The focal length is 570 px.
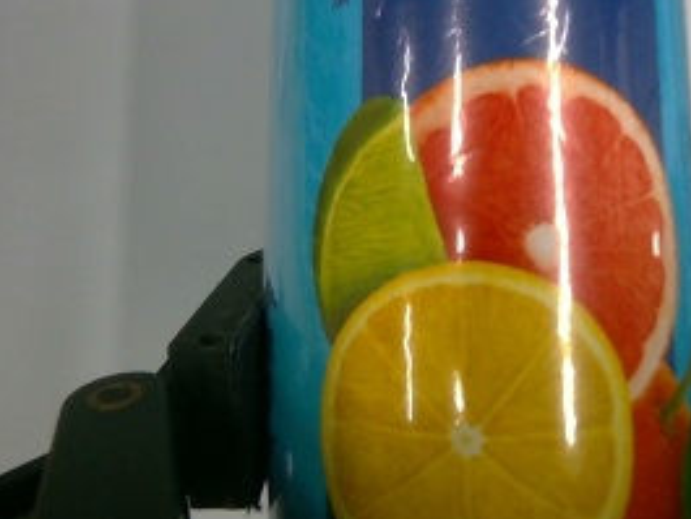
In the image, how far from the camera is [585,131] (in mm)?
63

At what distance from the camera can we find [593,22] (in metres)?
0.064

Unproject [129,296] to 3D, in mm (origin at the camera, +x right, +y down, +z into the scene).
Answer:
(-81, 14, 228)

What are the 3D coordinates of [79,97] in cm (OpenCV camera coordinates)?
(-9.8, -6.0, 22.3)

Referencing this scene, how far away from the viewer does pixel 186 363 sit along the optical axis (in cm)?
7.0

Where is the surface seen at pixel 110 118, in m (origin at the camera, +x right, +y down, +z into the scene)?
(-0.088, -0.054, 0.225)

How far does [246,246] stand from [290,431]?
0.169m

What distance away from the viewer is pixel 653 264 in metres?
0.063

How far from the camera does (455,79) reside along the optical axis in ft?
0.212

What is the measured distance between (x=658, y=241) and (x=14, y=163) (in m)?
0.222

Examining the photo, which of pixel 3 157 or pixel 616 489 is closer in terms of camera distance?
pixel 616 489

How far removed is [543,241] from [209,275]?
0.619 feet

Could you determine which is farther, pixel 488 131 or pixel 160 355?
pixel 160 355

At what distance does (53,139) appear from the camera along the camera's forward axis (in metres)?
0.221

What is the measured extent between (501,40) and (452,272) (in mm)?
28

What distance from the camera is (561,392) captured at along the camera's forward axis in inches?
2.34

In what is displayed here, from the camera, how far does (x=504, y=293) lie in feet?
0.199

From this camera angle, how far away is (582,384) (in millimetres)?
60

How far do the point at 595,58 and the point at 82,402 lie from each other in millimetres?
71

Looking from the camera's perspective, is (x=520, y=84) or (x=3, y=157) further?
(x=3, y=157)

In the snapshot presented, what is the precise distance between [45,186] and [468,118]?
20.0cm
